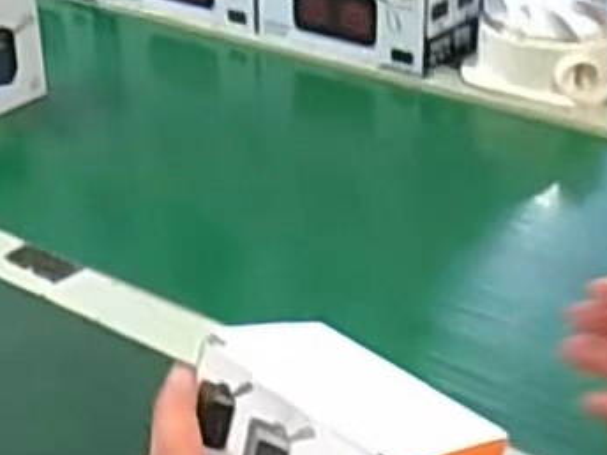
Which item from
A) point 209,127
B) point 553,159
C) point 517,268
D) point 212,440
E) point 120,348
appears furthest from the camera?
point 209,127

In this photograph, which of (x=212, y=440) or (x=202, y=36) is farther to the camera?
(x=202, y=36)

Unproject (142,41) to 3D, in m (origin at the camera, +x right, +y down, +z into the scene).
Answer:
(-0.173, -0.201, 1.177)

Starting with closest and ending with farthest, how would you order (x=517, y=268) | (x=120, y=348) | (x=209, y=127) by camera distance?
1. (x=120, y=348)
2. (x=517, y=268)
3. (x=209, y=127)

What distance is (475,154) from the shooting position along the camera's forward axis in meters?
0.977

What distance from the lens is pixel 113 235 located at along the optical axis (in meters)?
1.251

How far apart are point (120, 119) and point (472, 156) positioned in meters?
0.427

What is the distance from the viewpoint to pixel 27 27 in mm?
910

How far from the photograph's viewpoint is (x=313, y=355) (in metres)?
0.404

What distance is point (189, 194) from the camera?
119.8 centimetres

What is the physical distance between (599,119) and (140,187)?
548 millimetres

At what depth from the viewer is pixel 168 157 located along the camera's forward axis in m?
1.182

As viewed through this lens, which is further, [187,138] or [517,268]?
[187,138]

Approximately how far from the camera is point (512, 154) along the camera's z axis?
95.0 cm

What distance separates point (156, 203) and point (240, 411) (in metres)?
0.852

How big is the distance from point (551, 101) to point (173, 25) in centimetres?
40.8

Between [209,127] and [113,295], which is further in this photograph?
[209,127]

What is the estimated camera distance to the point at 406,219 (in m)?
1.069

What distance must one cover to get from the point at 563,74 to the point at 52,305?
473 millimetres

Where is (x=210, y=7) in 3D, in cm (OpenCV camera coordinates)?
(-9.1, -21.7, 107.0)

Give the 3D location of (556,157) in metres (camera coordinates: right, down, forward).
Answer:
(0.217, -0.060, 0.920)

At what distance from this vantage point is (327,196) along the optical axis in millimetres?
1106

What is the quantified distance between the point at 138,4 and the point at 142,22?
3.3 cm
